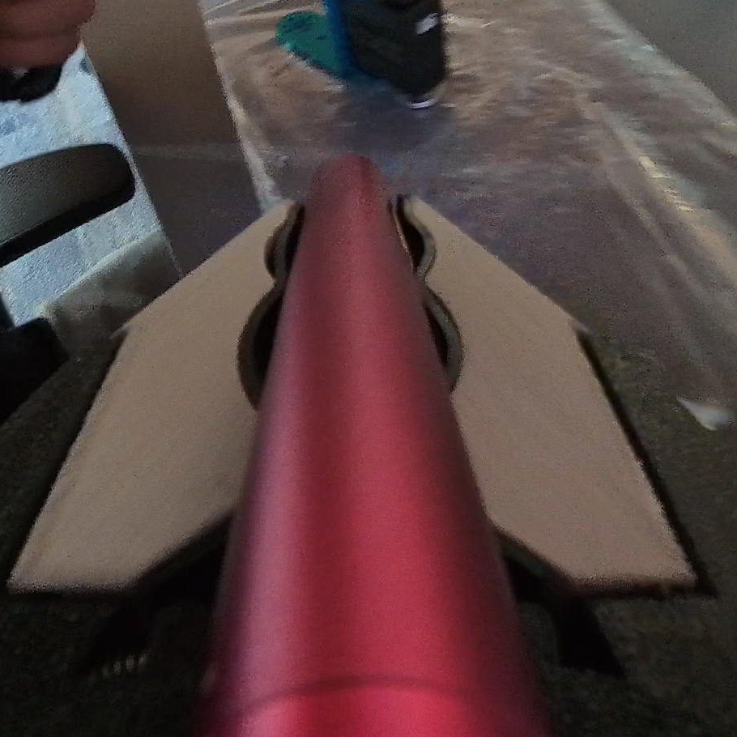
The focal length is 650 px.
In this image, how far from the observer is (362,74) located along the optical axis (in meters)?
0.272

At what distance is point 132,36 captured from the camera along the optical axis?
336mm

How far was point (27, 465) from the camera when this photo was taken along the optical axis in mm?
77

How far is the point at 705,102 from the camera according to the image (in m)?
0.235

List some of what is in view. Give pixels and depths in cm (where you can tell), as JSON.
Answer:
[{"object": "slim red metal screwdriver", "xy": [339, 545], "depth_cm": 5.1}, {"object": "black motor block", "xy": [364, 15], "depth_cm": 23.8}, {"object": "crinkled clear plastic sheet", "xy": [633, 167]}]

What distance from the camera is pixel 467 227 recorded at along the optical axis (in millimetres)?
227

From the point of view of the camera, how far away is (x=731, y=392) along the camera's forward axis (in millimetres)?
182

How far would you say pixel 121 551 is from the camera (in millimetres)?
69
